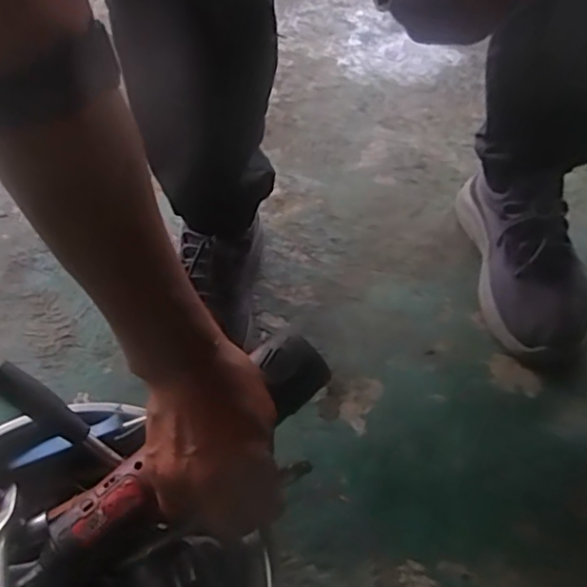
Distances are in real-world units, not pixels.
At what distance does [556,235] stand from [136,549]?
0.509 metres

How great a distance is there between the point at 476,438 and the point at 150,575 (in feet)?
1.003

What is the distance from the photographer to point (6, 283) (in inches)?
25.67

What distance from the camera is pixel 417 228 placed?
0.774 m

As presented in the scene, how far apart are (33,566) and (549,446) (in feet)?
1.432

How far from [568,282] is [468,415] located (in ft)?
0.584

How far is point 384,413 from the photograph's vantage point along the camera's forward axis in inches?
22.67

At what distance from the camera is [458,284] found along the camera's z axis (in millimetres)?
720

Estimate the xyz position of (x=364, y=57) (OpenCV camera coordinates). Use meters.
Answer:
(0.106, -0.371, 1.032)

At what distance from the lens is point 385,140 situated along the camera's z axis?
89.0cm

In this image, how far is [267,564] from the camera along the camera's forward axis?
40.2 cm

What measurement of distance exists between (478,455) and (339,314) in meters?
0.195

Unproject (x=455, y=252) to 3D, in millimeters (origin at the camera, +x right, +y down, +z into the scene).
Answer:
(182, -44, 753)

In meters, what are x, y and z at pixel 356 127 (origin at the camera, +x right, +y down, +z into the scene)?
(0.083, -0.231, 0.909)

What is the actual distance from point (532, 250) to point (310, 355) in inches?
12.17

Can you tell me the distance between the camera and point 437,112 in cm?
94.8

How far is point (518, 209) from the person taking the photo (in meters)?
0.648

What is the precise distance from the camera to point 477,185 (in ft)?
2.411
